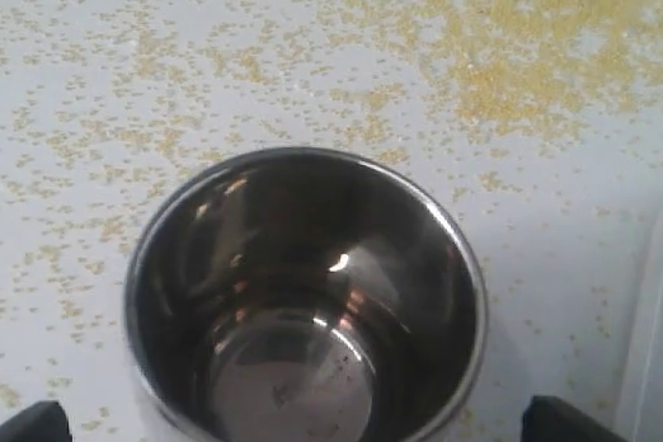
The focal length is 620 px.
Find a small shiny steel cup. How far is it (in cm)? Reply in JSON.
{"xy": [308, 301], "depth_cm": 18.1}
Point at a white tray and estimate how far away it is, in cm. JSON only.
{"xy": [658, 394], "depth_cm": 18.2}
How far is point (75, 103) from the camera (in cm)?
23.4
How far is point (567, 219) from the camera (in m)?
0.213
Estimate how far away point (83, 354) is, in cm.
19.0
